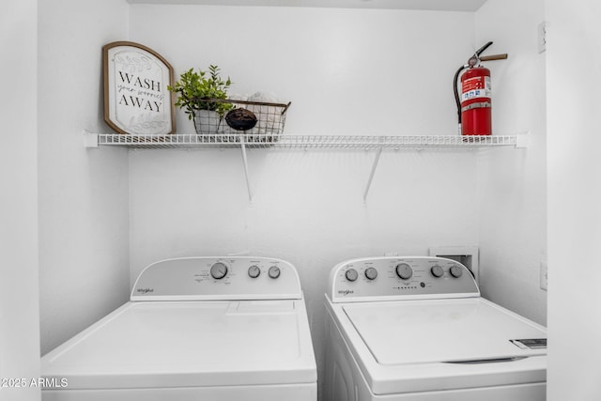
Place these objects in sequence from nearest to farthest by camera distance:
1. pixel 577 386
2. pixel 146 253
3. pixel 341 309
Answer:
pixel 577 386, pixel 341 309, pixel 146 253

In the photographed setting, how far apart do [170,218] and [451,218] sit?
147cm

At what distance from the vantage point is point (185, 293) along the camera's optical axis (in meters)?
1.36

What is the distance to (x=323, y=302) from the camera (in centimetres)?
164

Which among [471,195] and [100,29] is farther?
[471,195]

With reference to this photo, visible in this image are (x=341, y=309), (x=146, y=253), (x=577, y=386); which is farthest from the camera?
(x=146, y=253)

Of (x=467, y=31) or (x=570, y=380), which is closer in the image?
(x=570, y=380)

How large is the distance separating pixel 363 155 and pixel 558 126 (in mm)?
1016

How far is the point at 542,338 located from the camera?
992 millimetres

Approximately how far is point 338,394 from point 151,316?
765 millimetres

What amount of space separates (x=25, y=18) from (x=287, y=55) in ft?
3.74

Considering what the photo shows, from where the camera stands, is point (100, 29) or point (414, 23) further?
point (414, 23)

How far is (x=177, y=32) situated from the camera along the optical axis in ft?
5.27

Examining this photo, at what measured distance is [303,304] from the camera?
51.4 inches

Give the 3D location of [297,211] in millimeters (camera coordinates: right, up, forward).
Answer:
(-17, -59, 1646)

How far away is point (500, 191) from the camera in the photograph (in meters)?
1.52

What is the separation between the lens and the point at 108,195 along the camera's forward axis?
1.43 m

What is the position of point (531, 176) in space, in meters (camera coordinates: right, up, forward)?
(0.97, 0.10, 1.32)

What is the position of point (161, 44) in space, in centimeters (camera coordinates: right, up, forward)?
(-71, 79, 160)

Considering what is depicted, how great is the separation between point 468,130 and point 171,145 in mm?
1341

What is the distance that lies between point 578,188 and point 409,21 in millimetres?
1394

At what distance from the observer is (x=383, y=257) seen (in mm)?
1452

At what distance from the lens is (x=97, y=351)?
36.0 inches
